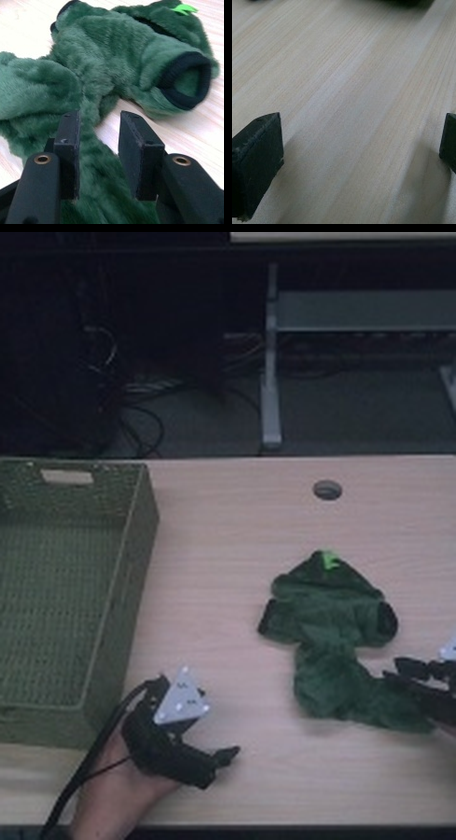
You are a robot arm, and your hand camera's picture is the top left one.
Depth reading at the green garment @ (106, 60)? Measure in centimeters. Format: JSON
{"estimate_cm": 17.3}
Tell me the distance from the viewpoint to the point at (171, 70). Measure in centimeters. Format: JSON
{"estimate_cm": 15.2}
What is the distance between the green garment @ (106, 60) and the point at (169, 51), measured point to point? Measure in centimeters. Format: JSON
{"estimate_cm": 4.9}
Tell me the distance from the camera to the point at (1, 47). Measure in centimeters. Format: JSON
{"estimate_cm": 23.3}
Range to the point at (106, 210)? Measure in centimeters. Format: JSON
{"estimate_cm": 12.4}
